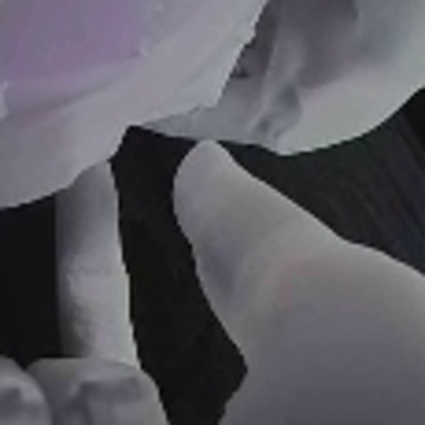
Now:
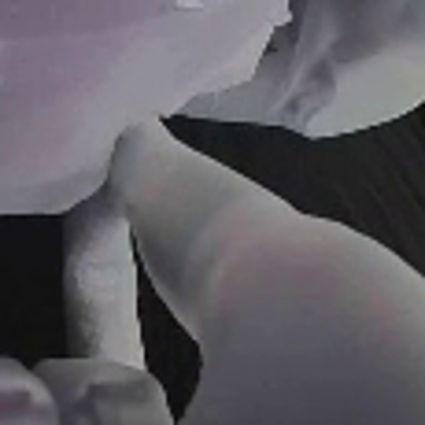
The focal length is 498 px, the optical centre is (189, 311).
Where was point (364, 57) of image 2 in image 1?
[326, 82]
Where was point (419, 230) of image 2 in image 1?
[410, 241]
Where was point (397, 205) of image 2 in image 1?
[388, 216]
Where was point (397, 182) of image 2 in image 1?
[388, 194]
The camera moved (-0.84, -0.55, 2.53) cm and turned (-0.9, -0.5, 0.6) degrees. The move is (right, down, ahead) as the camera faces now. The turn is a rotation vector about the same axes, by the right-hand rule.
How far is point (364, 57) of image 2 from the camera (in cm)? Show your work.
Same point in image 1: (326, 82)
Lens distortion: too large to triangulate
Depth ≈ 19.3 cm
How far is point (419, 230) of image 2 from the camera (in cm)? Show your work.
Same point in image 1: (410, 241)
Lens distortion: too large to triangulate
Depth ≈ 161.8 cm
